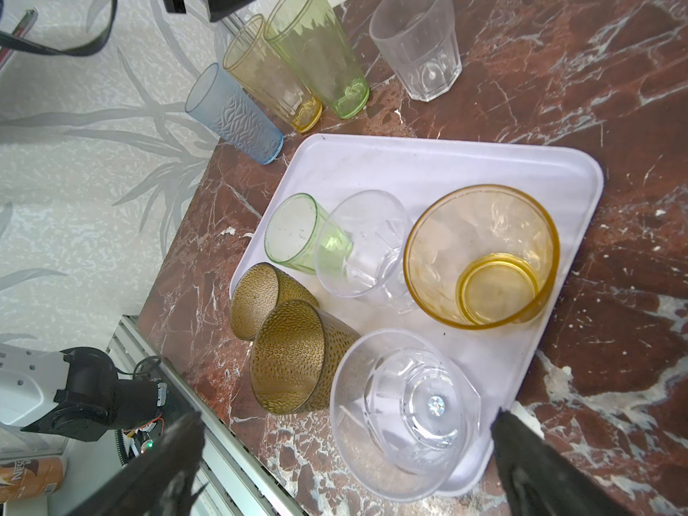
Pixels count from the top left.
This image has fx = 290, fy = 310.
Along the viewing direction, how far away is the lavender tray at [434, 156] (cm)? roughly 31.9 cm
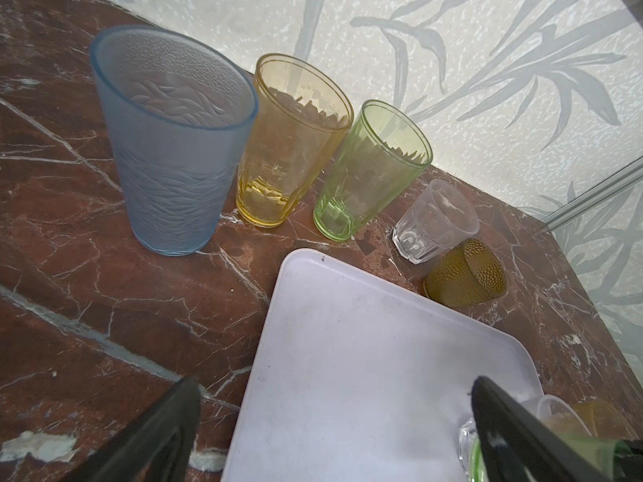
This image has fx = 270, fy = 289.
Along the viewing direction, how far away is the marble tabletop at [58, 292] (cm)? roughly 20.0 cm
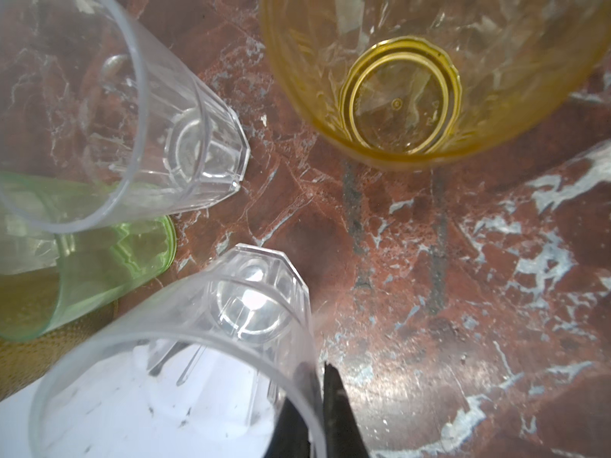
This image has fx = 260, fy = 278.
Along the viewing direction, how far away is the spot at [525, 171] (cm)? roughly 13.3 cm
